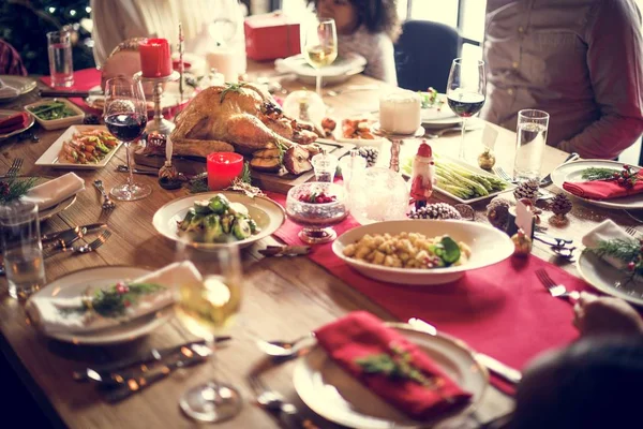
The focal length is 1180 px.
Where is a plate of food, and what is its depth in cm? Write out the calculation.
Pixel: (422, 250)
Edge pixels: (334, 252), (512, 248)
Apparent size = √((512 - 334)² + (252 - 248)²) = 178 px
True size ≈ 27.6 cm
Depth = focal length × true size / apparent size = 1180 × 27.6 / 178 = 183.0 cm
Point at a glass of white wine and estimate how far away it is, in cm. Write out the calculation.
Pixel: (209, 323)
Edge pixels: (209, 419), (211, 252)
Apparent size = √((211 - 209)² + (419 - 252)²) = 167 px
True size ≈ 21.0 cm
Depth = focal length × true size / apparent size = 1180 × 21.0 / 167 = 148.4 cm
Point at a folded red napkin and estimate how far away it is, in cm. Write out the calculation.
Pixel: (390, 342)
Edge pixels: (328, 324), (454, 409)
Apparent size = √((454 - 328)² + (409 - 324)²) = 152 px
True size ≈ 19.9 cm
Depth = focal length × true size / apparent size = 1180 × 19.9 / 152 = 154.5 cm
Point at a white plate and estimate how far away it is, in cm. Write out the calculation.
Pixel: (463, 232)
Edge pixels: (334, 253), (512, 245)
Apparent size = √((512 - 334)² + (253 - 245)²) = 178 px
True size ≈ 28.1 cm
Depth = focal length × true size / apparent size = 1180 × 28.1 / 178 = 186.3 cm
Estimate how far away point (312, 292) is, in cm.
179.7
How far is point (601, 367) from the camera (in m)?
1.28
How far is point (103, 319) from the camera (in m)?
1.66
